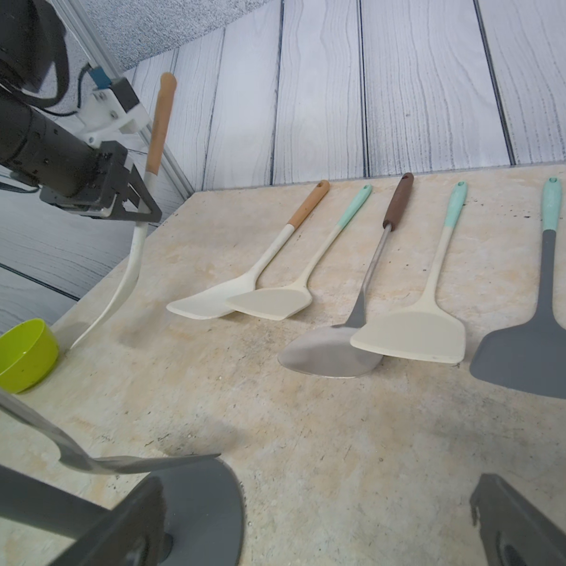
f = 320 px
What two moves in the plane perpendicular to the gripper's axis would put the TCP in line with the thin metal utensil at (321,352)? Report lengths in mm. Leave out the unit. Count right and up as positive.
(-4, -89)
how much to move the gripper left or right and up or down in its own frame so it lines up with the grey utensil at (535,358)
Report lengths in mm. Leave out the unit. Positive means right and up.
(156, -53)
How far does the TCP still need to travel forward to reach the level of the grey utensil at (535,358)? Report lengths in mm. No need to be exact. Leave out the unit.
133
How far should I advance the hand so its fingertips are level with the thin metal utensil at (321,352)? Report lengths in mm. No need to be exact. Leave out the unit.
189
